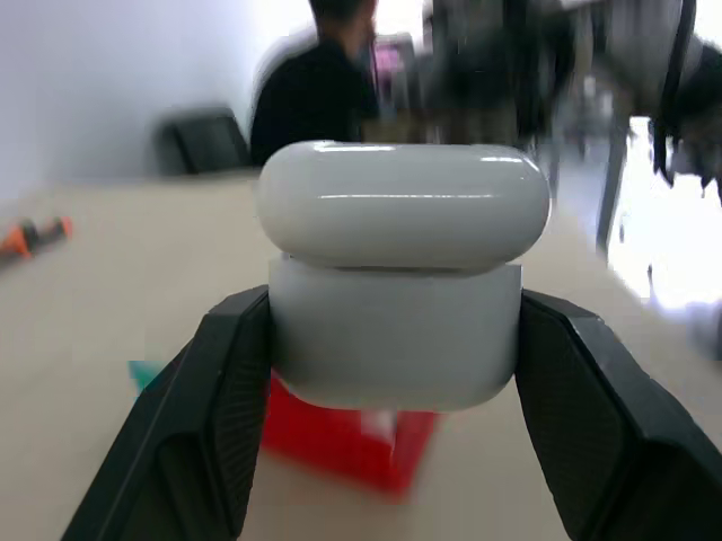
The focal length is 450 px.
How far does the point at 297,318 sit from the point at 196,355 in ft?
0.074

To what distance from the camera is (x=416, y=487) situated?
0.230 m

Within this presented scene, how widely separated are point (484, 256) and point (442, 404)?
0.031m

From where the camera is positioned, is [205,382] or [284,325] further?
[284,325]

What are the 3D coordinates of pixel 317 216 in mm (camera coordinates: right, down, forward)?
(-7, -9, 77)

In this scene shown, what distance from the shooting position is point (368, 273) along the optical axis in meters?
0.083

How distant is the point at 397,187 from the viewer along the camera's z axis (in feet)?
0.249

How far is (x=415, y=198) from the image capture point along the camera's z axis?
75 mm

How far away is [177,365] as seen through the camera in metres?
0.067

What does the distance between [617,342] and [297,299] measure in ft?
0.182

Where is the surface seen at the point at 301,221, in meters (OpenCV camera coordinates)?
(-0.010, -0.009, 0.077)

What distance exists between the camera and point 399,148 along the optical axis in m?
0.081

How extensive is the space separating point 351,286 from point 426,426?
193mm

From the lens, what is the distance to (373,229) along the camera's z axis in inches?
3.01

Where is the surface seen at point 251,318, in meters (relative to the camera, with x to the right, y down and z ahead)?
(-0.019, 0.008, 0.079)

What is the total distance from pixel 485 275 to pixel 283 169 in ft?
0.136

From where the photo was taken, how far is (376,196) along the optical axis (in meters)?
0.076

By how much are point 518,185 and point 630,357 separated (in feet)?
0.106

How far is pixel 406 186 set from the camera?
0.076 meters
